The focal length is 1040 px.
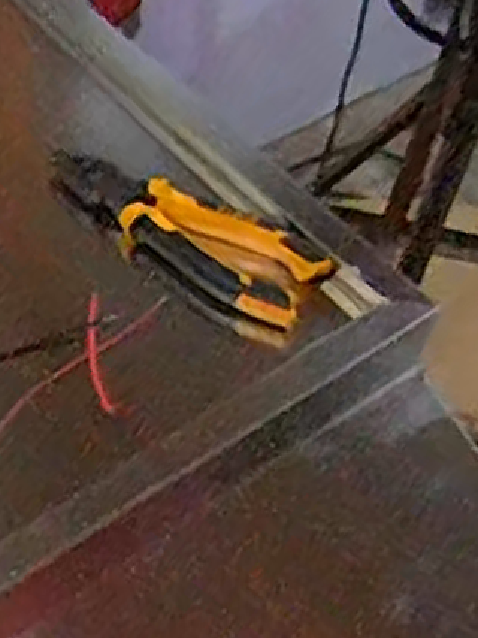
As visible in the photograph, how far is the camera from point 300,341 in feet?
1.754

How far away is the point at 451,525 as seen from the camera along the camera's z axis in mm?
564

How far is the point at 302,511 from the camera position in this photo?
0.585 meters

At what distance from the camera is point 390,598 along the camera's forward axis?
0.582m

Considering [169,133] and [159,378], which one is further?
[169,133]

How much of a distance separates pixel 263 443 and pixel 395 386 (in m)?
0.080

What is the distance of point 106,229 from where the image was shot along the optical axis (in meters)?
0.582

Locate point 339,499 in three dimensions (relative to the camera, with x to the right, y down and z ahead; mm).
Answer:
(55, 100, 576)

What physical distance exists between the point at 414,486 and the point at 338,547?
0.056 meters

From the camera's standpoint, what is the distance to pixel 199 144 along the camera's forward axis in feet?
2.070

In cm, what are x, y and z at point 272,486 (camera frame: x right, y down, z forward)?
(1.9, 9.4, 58.7)

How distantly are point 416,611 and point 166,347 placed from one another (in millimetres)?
200

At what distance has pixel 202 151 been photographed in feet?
2.062

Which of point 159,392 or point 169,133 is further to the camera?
point 169,133

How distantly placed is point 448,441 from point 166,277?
17.4 centimetres

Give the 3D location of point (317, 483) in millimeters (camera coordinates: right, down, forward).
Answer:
(43, 91, 577)

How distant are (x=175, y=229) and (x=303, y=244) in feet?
0.227

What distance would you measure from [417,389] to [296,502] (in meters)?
0.096

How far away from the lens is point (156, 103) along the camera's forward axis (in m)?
0.656

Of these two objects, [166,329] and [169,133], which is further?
[169,133]

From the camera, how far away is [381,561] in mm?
576
